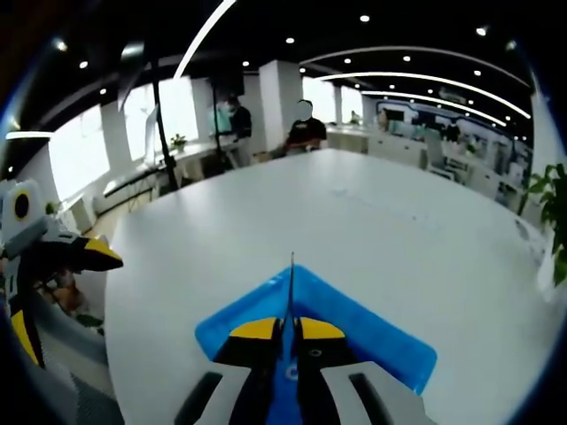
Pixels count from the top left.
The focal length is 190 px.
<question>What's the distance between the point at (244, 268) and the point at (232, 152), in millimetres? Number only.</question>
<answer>2097</answer>
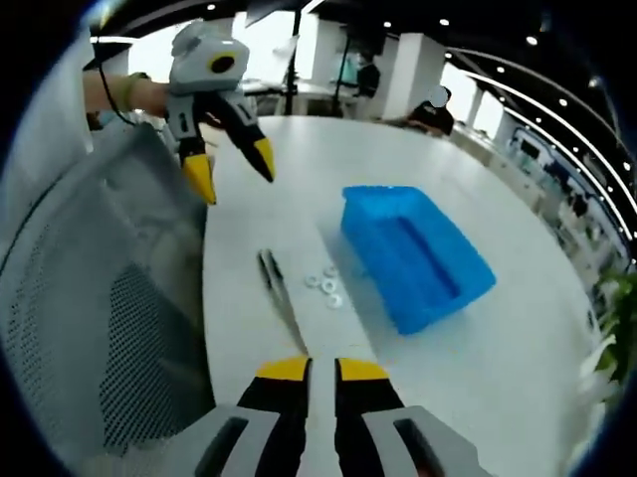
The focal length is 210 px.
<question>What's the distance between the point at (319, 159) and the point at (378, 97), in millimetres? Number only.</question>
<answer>4456</answer>
